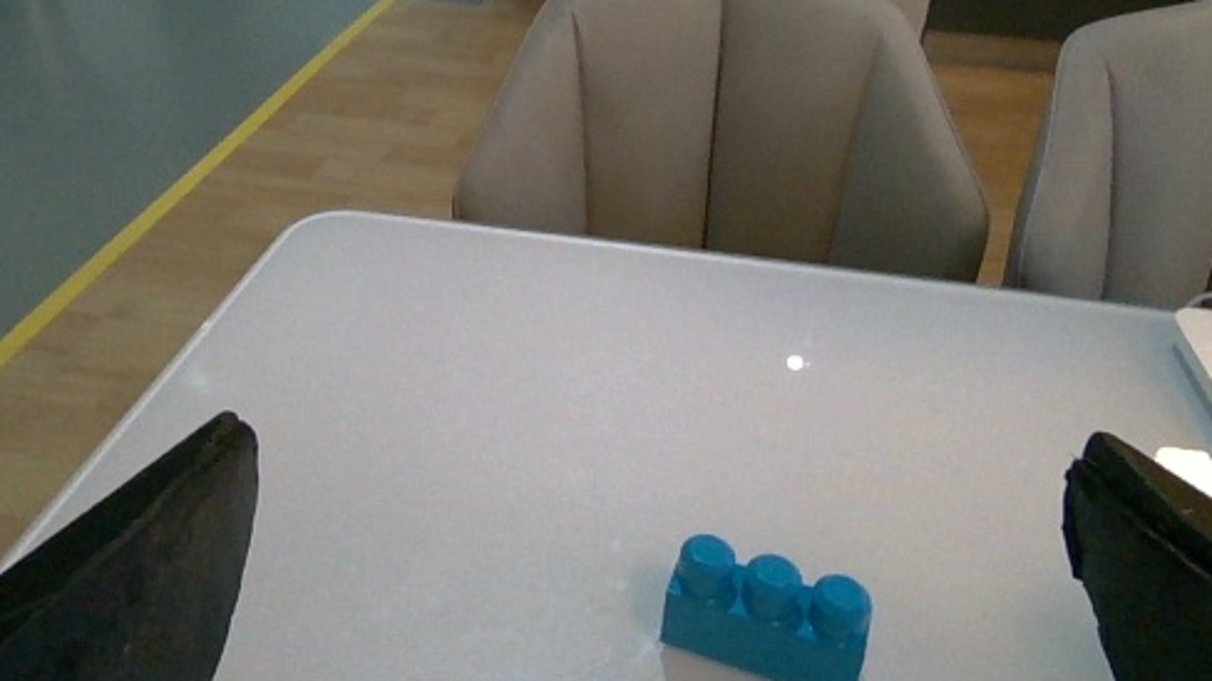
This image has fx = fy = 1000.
In camera coordinates, the blue brick has a depth of 455 mm.
The overall length of the blue brick works out to 91 mm.
